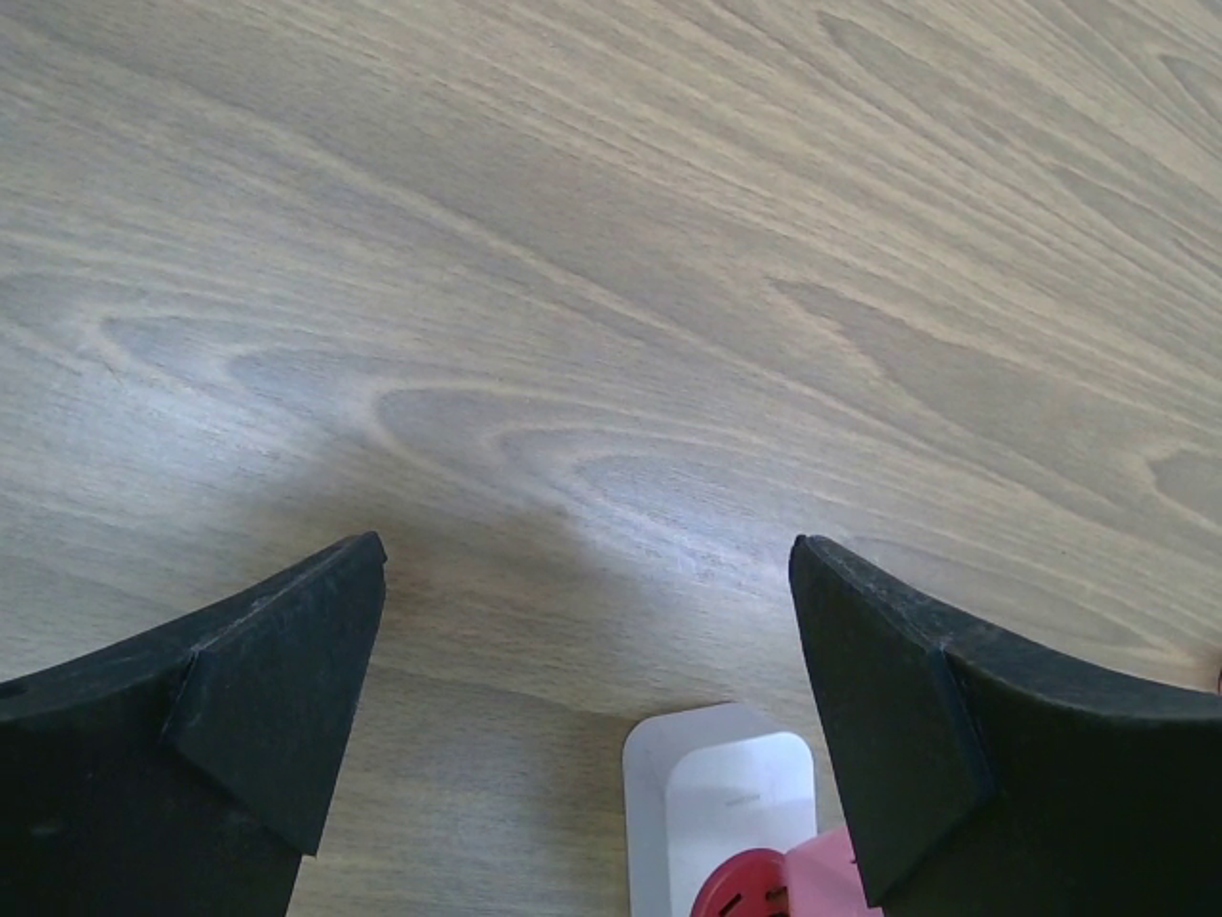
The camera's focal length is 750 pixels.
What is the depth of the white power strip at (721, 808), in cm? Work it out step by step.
Real size ≈ 5.2 cm
Opposite edges: (627, 814), (814, 804)
Apparent size = sqrt((814 - 627)^2 + (814 - 804)^2) = 187 px
Depth = focal length * real size / apparent size = 750 * 5.2 / 187 = 20.9 cm
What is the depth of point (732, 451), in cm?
23.1
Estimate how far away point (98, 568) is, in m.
0.170
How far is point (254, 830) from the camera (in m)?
0.098
